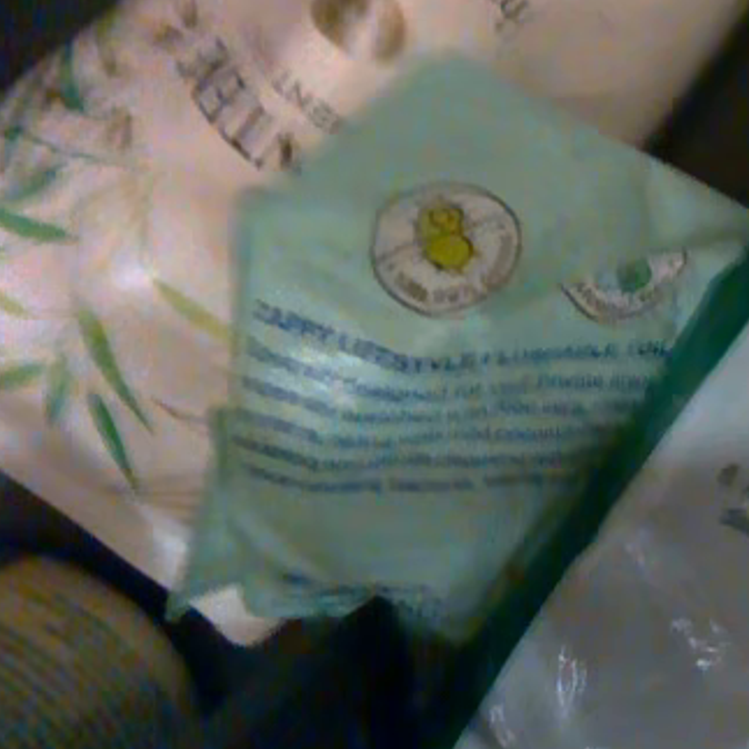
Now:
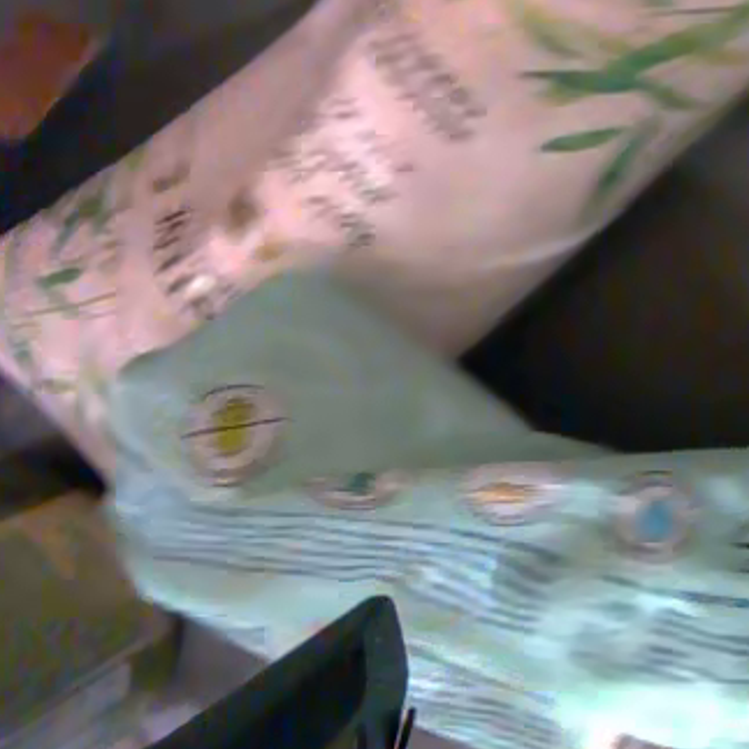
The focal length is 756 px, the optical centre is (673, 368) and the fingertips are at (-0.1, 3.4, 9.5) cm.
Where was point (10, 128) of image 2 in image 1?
out of view
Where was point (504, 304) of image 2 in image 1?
[670, 106]
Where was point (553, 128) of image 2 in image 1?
out of view
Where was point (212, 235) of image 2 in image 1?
[295, 41]
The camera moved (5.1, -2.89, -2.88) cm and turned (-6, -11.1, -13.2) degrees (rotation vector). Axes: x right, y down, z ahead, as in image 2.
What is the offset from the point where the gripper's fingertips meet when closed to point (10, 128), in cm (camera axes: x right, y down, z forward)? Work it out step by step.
Match in image 1: out of view, so can't triangulate
Depth ≈ 12.4 cm
Right of the camera = (x − centre x) × depth ÷ focal length = (10 − 673) × 12.4 ÷ 756 = -10.9 cm
Down from the camera = (y − centre y) × depth ÷ focal length = (128 − 368) × 12.4 ÷ 756 = -3.9 cm
From the fingertips = (right, down, depth) − fingertips = (-10.9, -3.9, 12.4) − (-0.1, 3.4, 9.5) = (-10.8, -7.3, 2.9) cm
Between the fingers? no
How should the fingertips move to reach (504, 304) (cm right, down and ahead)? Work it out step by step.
Match in image 1: (670, 106)
Lens distortion: small
Corrected for the turn = (670, 106) rotated by (6, 11.1, 13.2) degrees = (895, 30)
Parallax in x = 895 − 504 = 391 px
Pixels from centre = 895 − 673 = 222 px
Depth = (focal length × move right − pixels from centre × move ahead) ÷ parallax = (756 × 5.1 − 222 × (-2.88)) ÷ 391 = (3855.6 − (-639.36)) ÷ 391 = 4494.96 ÷ 391 = 11.5 cm
Right of the camera = (x − centre x) × depth ÷ focal length = (504 − 673) × 11.5 ÷ 756 = -2.6 cm
Down from the camera = (y − centre y) × depth ÷ focal length = (304 − 368) × 11.5 ÷ 756 = -1.0 cm
From the fingertips = (right, down, depth) − fingertips = (-2.6, -1.0, 11.5) − (-0.1, 3.4, 9.5) = (-2.5, -4.4, 2.0) cm
Between the fingers? no
